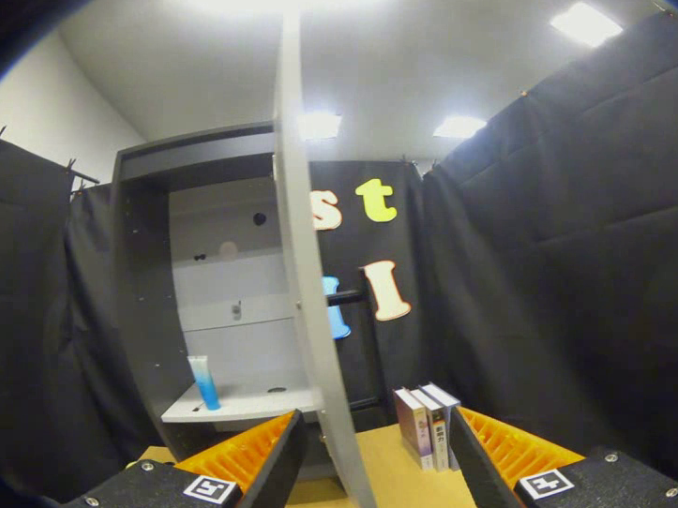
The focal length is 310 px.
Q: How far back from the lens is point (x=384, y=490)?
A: 526 mm
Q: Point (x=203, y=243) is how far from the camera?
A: 785 mm
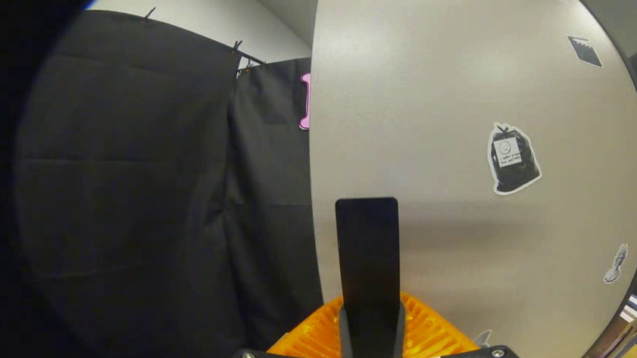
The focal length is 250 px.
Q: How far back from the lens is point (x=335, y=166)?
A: 163 mm
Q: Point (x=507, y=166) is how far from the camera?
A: 133 mm
